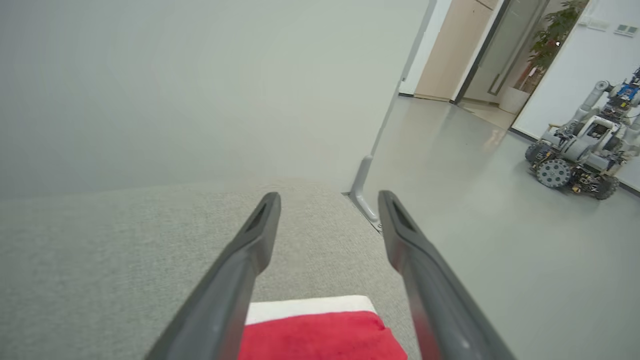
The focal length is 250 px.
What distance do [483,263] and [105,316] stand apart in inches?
49.10

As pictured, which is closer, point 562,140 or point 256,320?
point 256,320

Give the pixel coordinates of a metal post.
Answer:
[361,175]

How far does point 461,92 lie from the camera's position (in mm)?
3450

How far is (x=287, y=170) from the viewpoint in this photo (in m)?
0.752

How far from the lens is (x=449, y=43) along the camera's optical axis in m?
2.976

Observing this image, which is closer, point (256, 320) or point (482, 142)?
point (256, 320)

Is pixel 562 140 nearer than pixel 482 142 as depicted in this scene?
Yes

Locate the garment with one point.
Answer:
[320, 335]

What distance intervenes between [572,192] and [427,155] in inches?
49.48

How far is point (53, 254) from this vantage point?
0.196 metres

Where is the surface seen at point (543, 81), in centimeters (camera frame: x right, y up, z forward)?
(257.9, 112.4, 275.0)

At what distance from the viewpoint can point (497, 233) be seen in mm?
1256

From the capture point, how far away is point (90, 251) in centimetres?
20.8

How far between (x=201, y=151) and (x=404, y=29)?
61.1 cm

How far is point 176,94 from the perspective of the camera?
1.657 feet

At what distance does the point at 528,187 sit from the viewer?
1836mm

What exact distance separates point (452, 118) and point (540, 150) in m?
1.118

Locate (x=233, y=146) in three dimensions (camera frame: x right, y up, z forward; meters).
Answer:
(-0.219, 0.083, 0.627)
